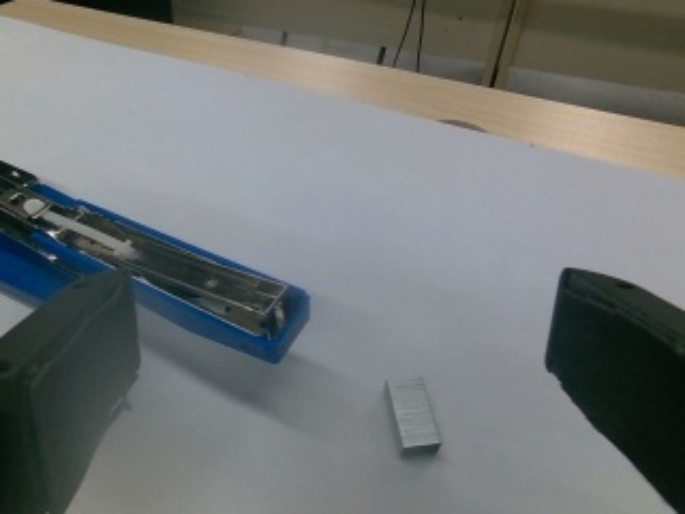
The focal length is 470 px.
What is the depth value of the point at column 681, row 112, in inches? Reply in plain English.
From the viewpoint of this photo, the point at column 681, row 112 is 49.1 inches away.
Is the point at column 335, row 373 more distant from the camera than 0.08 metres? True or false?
true
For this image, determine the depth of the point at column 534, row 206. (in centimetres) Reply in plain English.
Looking through the camera, the point at column 534, row 206 is about 24.2 centimetres away.
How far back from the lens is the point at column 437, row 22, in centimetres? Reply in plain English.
The camera is separated from the point at column 437, row 22 by 129.0 centimetres.
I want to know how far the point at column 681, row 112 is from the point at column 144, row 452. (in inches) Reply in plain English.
As the crow flies, the point at column 681, row 112 to the point at column 144, row 452 is 58.7 inches.
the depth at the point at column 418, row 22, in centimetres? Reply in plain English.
The z-distance from the camera to the point at column 418, row 22 is 125.8 centimetres.
